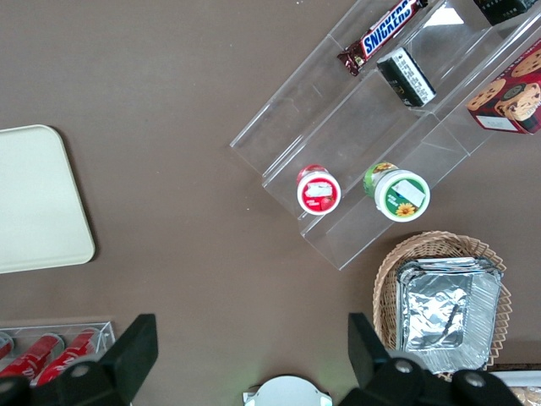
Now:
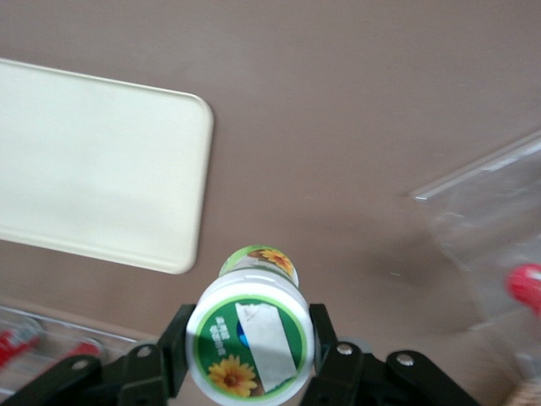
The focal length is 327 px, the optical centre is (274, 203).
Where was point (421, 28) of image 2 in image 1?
[181, 12]
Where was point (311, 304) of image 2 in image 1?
on the gripper
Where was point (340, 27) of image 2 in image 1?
[121, 34]
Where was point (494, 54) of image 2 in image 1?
[244, 12]
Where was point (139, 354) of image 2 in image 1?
on the gripper
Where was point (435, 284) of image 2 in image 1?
[282, 207]
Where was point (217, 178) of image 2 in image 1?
[86, 181]
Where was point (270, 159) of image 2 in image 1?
[117, 152]
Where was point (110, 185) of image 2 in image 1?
[13, 213]
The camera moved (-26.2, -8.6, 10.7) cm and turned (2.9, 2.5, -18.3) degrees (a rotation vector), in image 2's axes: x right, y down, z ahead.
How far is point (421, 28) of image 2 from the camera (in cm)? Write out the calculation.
In image 1: (181, 12)
Lens distortion: small
With the camera's turn undone = (181, 12) rotated by (-2.9, -2.5, 18.3) degrees = (230, 11)
Parallax in x = 230 − 421 = -191 px
Pixels from centre = 230 − 274 = -44 px
Depth = (focal length × move right − pixels from centre × move ahead) / parallax = (327 × (-26.2) − (-44) × 10.7) / (-191) = (-8567.4 − (-470.8)) / (-191) = -8096.6 / (-191) = 42.4 cm
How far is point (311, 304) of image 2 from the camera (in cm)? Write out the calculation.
In image 1: it moves with the camera, so can't triangulate
Estimated depth ≈ 14.2 cm
